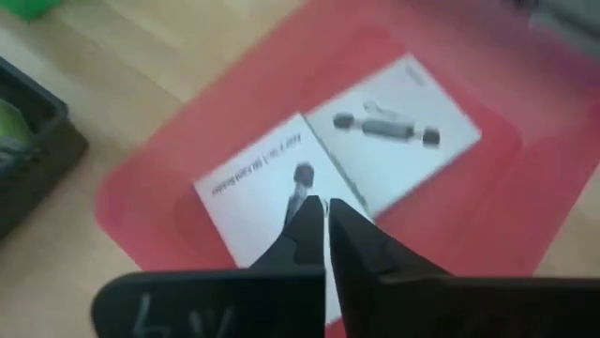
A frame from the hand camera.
- Which one is farther, camera-wise: the spot at pixel <265, 61> or the spot at pixel <190, 259>?
= spot at pixel <265, 61>
- distance from camera to the spot at pixel <125, 126> in centimetres?
= 22.6
- I want to know how far the spot at pixel <80, 37> is from the pink bin located at <534, 196>. I need it in centimetres.
= 37.3
- Let me know the depth of the pink bin located at <534, 196>. I need it in centimetres.
= 22.2
- Estimate how far from the lens the spot at pixel <146, 87> is. I need it in centimetres.
= 23.6
- What distance is the spot at pixel <285, 143> from the camera at in centimetres?
= 19.8
